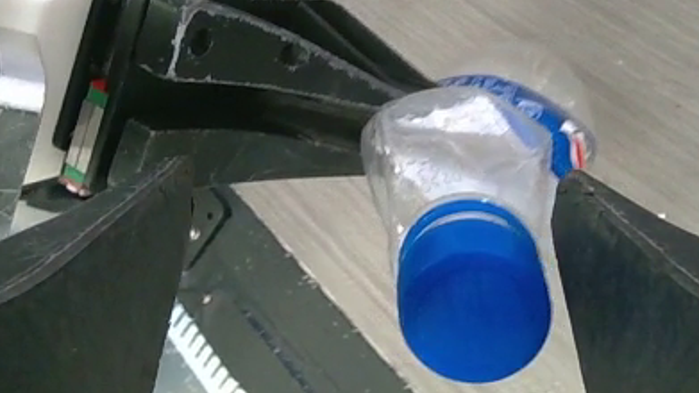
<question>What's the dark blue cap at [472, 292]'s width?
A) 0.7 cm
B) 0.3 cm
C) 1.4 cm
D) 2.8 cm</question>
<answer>D) 2.8 cm</answer>
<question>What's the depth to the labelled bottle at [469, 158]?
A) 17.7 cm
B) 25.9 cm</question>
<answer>A) 17.7 cm</answer>
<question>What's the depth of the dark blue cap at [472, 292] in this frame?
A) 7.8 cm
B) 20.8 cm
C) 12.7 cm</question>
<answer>C) 12.7 cm</answer>
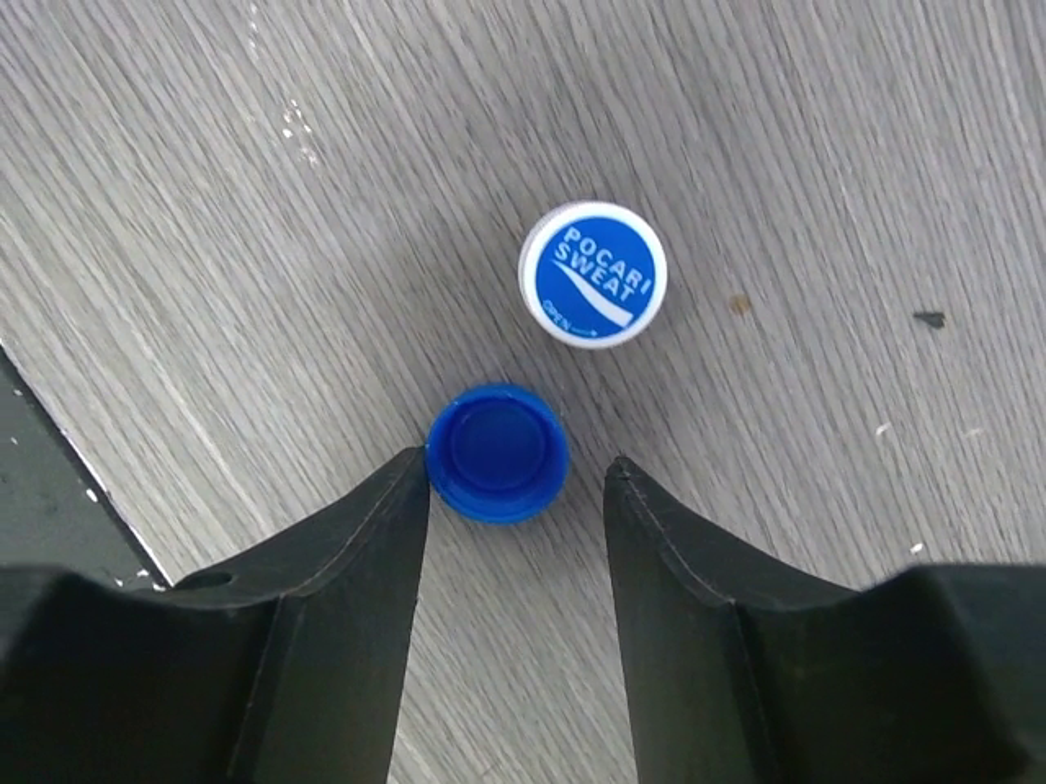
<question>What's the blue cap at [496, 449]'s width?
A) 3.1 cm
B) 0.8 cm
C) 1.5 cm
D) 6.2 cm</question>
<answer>A) 3.1 cm</answer>
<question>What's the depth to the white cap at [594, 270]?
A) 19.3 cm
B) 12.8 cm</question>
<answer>B) 12.8 cm</answer>
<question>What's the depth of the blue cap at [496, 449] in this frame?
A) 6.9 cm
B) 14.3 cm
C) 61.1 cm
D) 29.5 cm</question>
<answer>B) 14.3 cm</answer>
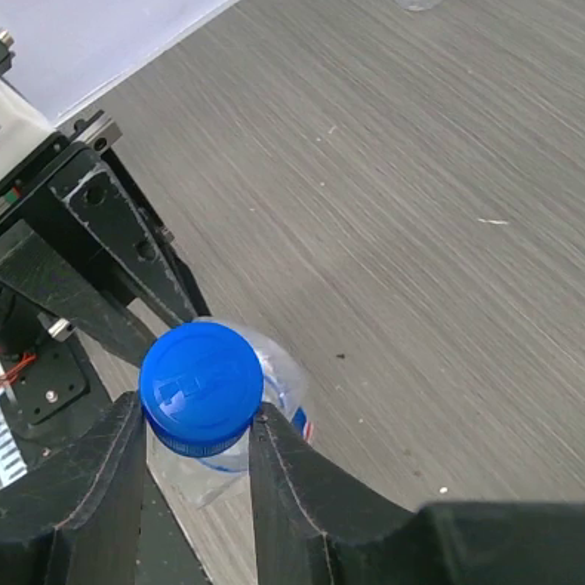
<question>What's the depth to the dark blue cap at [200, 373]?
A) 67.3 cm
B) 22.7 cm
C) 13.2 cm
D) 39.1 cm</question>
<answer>C) 13.2 cm</answer>
